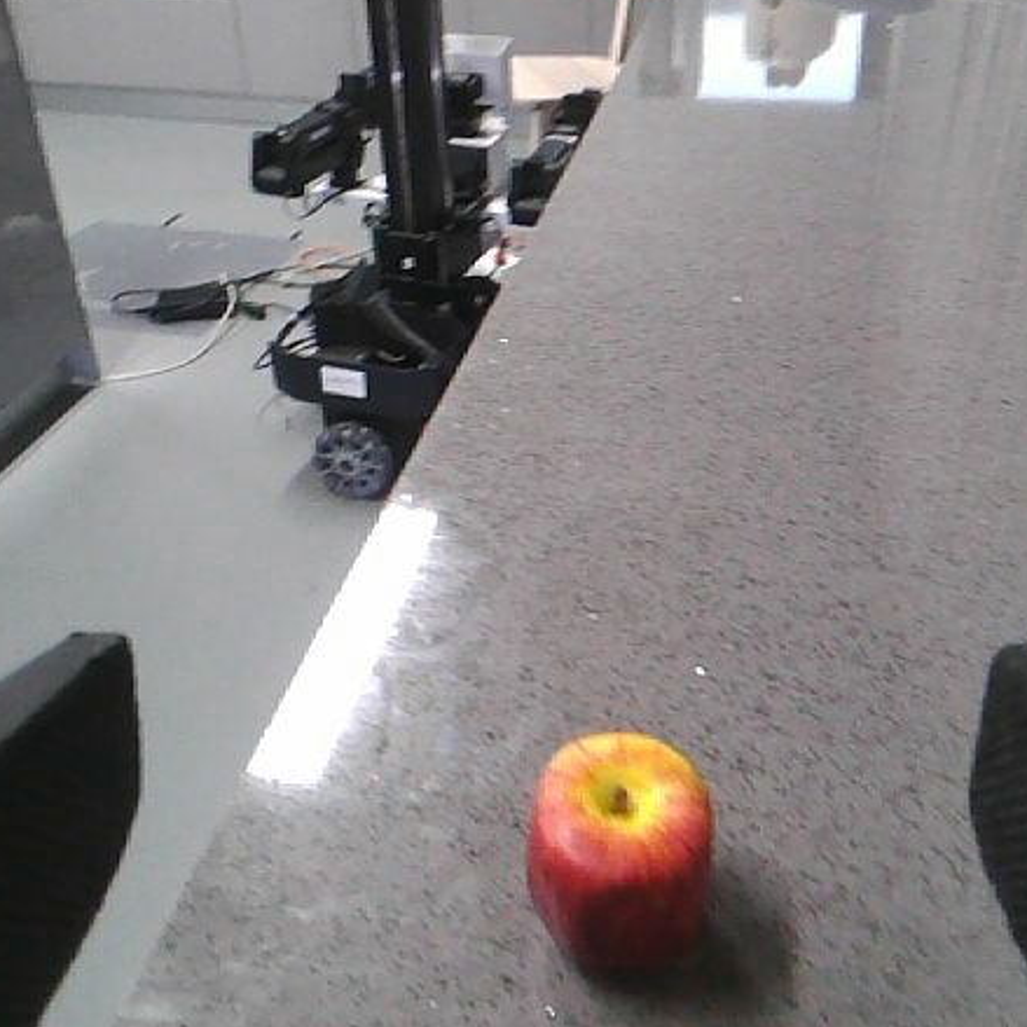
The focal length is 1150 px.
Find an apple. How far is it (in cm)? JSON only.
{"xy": [621, 826], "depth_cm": 38.1}
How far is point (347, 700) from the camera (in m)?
0.519
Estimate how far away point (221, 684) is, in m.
1.727
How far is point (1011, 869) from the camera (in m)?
0.108
